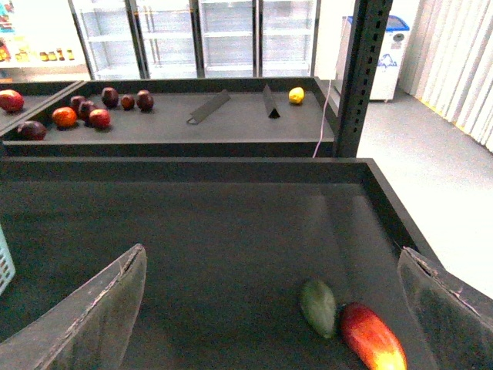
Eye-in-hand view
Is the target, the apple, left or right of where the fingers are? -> right
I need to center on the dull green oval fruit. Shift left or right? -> right
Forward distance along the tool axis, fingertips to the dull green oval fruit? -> 10 inches
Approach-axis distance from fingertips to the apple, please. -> 8 inches
